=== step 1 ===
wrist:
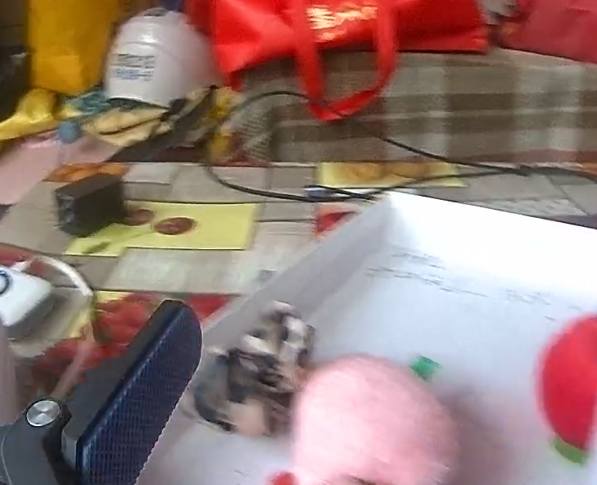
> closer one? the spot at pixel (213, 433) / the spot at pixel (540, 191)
The spot at pixel (213, 433) is nearer.
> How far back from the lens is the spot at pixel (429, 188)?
I'd estimate 510mm.
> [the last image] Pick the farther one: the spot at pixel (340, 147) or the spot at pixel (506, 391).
That would be the spot at pixel (340, 147).
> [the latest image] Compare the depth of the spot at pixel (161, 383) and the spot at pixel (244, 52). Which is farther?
The spot at pixel (244, 52) lies farther out.
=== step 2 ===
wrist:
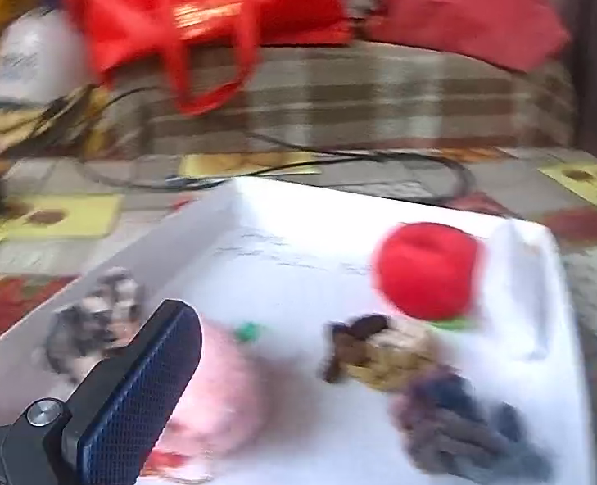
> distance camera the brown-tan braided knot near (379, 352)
About 238mm.
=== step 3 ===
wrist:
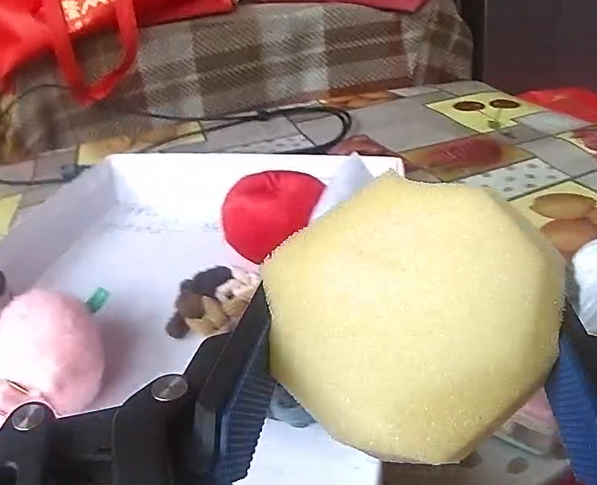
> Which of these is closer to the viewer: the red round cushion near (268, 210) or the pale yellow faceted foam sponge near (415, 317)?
The pale yellow faceted foam sponge sits closer.
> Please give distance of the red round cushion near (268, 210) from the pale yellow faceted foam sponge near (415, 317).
approx 206mm
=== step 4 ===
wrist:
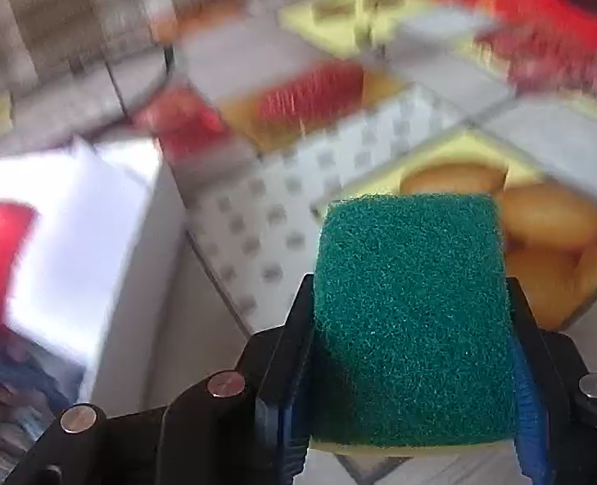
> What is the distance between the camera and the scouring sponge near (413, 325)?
Roughly 97mm from the viewpoint.
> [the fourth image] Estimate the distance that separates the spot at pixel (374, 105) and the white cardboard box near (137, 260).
The distance is about 176mm.
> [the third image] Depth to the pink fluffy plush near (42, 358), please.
Roughly 196mm.
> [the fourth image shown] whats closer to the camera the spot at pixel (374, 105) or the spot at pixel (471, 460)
The spot at pixel (471, 460), by the look of it.
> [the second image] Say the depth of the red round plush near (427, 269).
It's 280mm away.
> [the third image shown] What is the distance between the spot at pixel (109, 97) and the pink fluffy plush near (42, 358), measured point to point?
roughly 564mm
